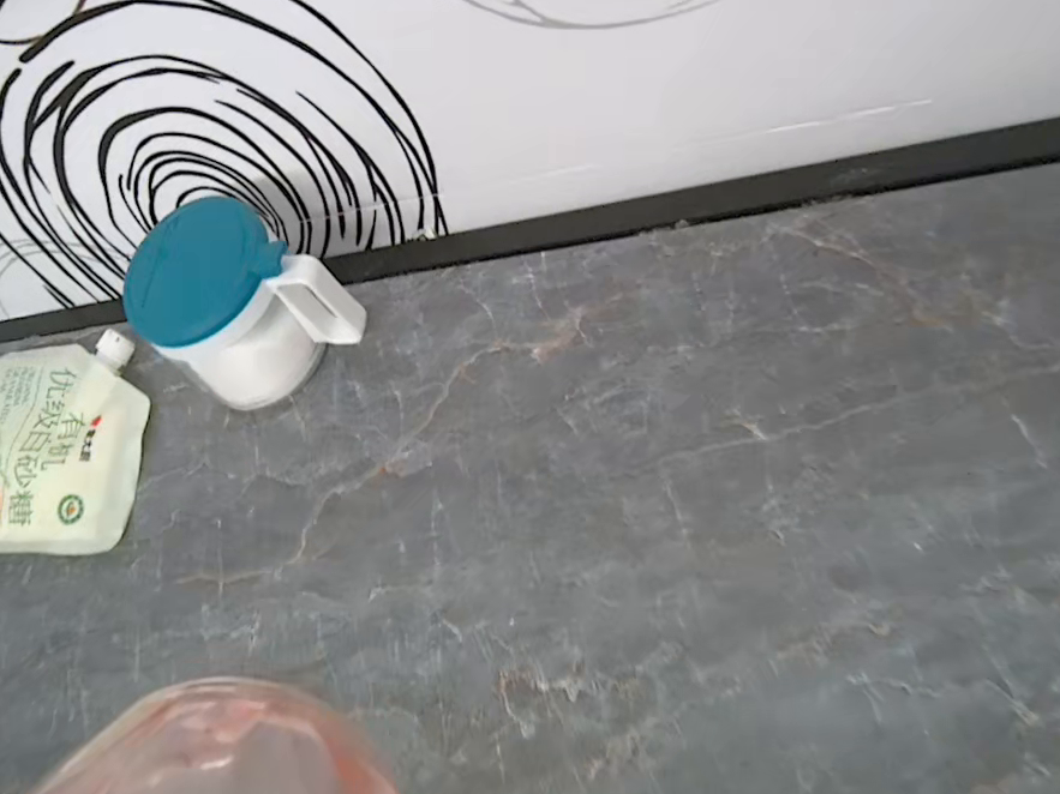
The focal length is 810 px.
Find the true width of the teal lid near (210, 252). Round it. Tell me briefly.
Probably around 0.08 metres.
Let me know the depth of the teal lid near (210, 252). Round it. Tell me briefly.
0.41 metres from the camera.
Guess how far the pale sugar pouch near (18, 432) is from the lens. Round it. Tell me briefly.
Somewhere near 0.52 metres.
